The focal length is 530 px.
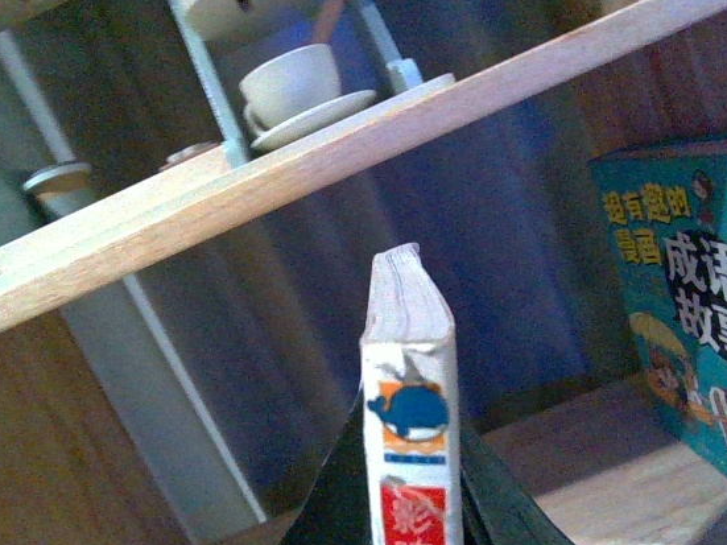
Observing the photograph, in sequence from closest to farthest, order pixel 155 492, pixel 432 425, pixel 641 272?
1. pixel 432 425
2. pixel 641 272
3. pixel 155 492

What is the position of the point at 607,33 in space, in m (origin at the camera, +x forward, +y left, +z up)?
(0.225, -0.103, 0.100)

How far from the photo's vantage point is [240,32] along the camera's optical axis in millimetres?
309

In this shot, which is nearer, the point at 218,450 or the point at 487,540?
the point at 487,540

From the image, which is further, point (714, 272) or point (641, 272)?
point (641, 272)

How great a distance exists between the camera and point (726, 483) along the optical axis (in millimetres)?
386

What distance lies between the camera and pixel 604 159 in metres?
0.403

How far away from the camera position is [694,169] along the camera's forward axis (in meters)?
0.298

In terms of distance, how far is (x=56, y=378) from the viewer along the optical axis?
473 millimetres

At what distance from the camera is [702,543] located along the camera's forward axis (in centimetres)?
34.9

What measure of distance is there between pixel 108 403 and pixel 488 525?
558 millimetres

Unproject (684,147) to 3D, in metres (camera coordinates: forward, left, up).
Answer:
(0.331, -0.199, 0.078)

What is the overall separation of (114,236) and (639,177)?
0.328 metres

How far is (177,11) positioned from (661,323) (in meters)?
0.396

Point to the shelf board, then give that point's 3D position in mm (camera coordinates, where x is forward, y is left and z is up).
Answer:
(329,166), at (227, 15, 45)

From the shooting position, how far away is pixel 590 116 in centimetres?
47.8

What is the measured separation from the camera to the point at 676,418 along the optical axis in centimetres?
44.2

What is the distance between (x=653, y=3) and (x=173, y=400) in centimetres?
60.9

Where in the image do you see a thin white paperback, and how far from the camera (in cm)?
(409, 366), 5.9 cm
